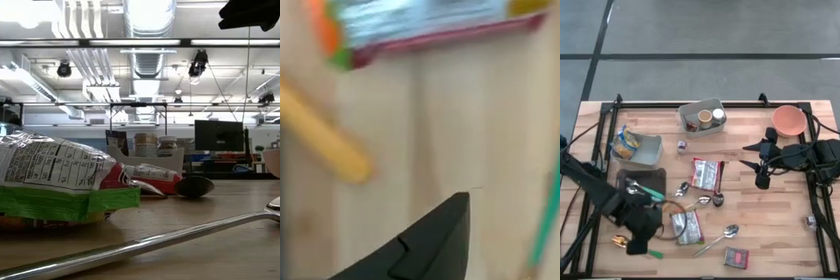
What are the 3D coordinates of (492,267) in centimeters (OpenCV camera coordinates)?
(4.9, 8.8, 24.0)

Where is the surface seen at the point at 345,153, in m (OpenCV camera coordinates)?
(-0.042, 0.008, 0.224)

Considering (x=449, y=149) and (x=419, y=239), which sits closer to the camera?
(x=419, y=239)

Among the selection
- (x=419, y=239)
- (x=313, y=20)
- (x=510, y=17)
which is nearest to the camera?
(x=419, y=239)

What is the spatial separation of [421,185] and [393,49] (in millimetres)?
87

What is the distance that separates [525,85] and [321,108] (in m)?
0.127

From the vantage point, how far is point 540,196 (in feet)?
0.769

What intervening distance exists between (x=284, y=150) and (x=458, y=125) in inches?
4.12

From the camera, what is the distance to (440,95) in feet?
0.750

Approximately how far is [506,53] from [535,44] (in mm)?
20

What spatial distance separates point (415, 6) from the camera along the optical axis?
0.180 m

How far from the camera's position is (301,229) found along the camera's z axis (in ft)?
0.781

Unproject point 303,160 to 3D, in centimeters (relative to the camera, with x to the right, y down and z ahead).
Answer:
(-6.8, 1.2, 23.4)

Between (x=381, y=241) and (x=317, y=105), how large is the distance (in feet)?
0.305

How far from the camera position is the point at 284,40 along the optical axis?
0.227 m

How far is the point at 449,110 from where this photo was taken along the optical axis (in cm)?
22.9

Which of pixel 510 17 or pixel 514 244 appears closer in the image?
pixel 510 17

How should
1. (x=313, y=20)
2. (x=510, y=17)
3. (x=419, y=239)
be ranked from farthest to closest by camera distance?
(x=313, y=20) → (x=510, y=17) → (x=419, y=239)

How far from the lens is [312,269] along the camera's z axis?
24.1cm

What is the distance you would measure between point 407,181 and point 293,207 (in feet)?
0.226

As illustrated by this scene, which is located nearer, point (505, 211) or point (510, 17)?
point (510, 17)

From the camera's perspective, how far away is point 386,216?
9.33 inches

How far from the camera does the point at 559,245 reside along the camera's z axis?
238mm
